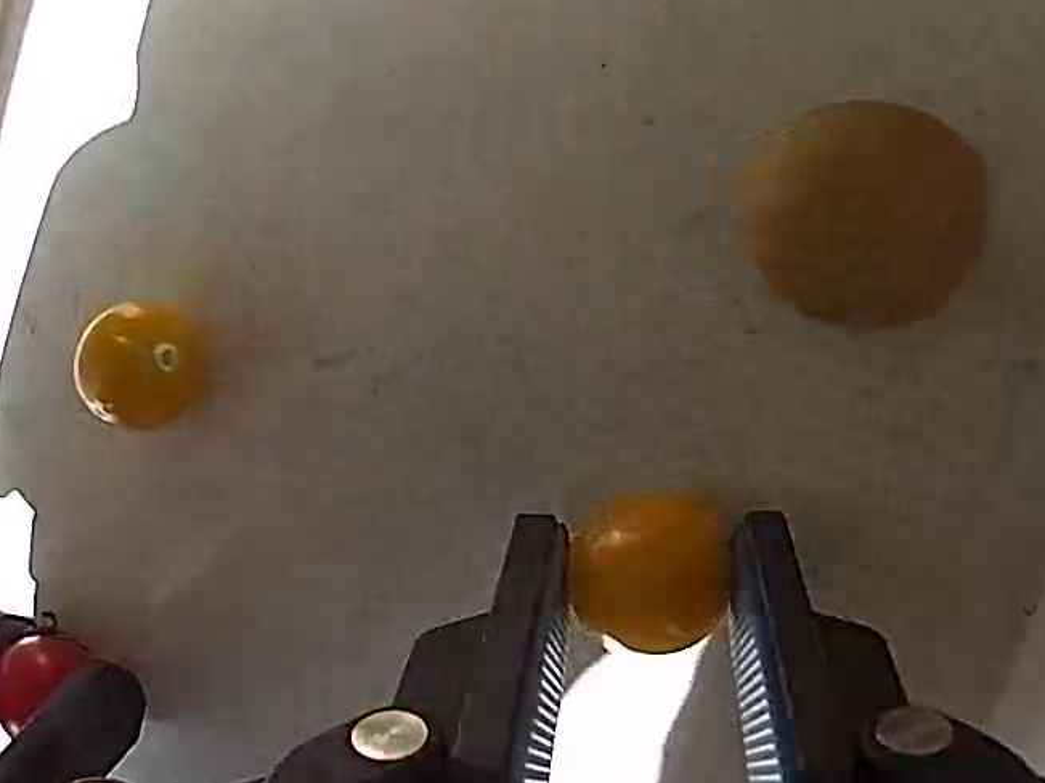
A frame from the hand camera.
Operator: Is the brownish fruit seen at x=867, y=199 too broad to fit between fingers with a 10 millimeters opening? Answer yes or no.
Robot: yes
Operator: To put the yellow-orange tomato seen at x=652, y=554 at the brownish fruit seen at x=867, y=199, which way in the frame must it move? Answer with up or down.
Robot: up
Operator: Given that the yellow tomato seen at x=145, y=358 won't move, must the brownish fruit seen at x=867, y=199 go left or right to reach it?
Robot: left
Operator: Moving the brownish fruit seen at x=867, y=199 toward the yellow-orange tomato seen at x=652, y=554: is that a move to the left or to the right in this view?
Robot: left
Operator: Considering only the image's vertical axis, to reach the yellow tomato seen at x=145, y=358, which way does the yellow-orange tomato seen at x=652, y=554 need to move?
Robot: up
